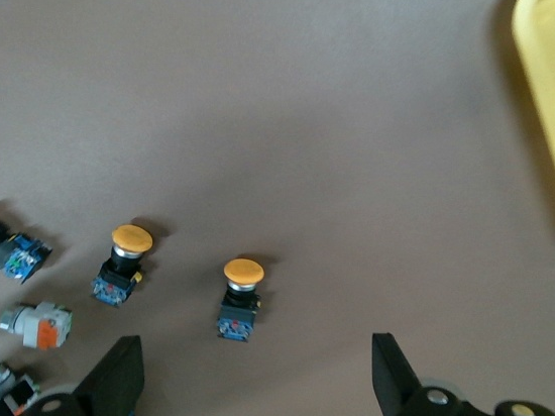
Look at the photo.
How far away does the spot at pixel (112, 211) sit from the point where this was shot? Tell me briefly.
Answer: 39.7 cm or so.
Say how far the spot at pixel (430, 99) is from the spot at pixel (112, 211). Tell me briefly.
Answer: I get 32.4 cm.
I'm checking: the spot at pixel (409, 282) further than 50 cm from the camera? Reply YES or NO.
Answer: NO
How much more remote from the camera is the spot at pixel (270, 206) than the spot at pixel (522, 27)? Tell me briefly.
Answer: Just about 9.1 cm.
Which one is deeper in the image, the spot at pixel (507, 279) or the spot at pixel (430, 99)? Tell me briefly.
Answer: The spot at pixel (507, 279) lies farther out.
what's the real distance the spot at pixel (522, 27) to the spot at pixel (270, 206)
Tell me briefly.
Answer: Roughly 25.6 cm in a straight line.
